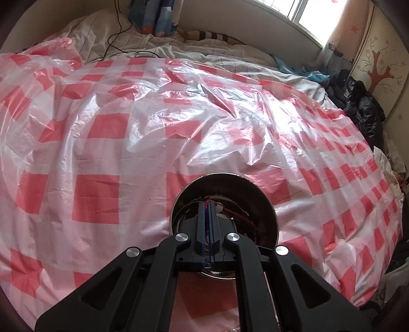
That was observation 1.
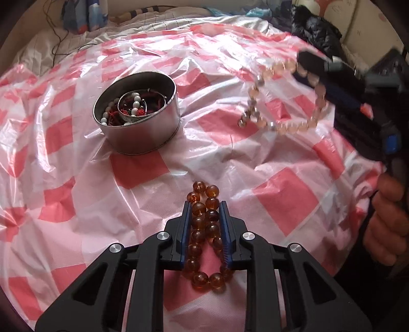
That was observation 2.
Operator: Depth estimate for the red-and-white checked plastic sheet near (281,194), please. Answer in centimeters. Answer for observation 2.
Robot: approx. 13.4cm
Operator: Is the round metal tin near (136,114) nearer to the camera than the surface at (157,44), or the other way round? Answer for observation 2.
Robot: the round metal tin near (136,114)
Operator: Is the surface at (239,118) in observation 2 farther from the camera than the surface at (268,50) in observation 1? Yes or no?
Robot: no
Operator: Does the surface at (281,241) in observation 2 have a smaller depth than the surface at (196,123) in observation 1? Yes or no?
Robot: yes
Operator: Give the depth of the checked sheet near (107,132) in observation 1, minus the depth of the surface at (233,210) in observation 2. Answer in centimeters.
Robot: 5.2cm
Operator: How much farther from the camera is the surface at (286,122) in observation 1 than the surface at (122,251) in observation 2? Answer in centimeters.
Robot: 28.7cm
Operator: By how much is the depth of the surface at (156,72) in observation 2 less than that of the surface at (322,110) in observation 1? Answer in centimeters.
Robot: 40.3cm
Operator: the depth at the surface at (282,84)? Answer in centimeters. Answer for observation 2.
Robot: approx. 26.3cm
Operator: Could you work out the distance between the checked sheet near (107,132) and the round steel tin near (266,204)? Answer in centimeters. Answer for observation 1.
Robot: approx. 20.9cm
